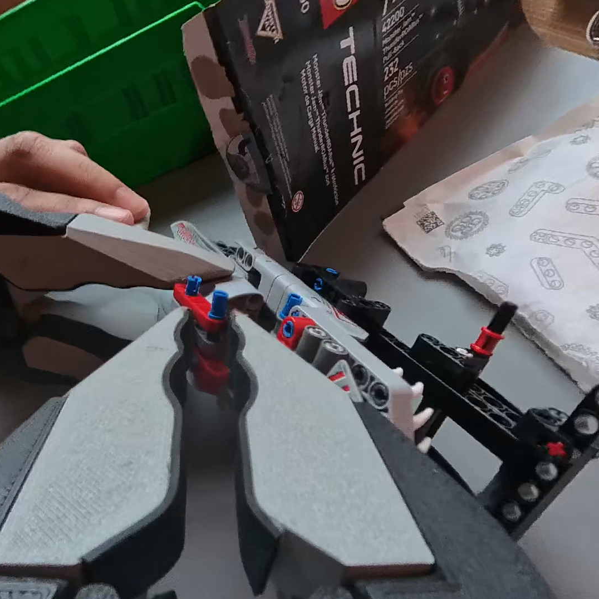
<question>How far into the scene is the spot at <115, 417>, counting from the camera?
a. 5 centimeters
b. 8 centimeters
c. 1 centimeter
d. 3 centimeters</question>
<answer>b. 8 centimeters</answer>
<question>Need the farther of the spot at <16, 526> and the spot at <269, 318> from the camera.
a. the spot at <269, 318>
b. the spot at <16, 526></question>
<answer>a. the spot at <269, 318></answer>
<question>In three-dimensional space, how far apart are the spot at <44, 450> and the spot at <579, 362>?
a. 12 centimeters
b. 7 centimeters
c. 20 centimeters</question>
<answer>c. 20 centimeters</answer>
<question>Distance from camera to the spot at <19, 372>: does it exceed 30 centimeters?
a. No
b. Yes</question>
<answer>a. No</answer>
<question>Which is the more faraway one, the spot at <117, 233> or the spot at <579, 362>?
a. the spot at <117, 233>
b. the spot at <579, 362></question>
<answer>b. the spot at <579, 362></answer>
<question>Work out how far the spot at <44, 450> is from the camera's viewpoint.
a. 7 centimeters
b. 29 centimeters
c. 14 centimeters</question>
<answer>a. 7 centimeters</answer>
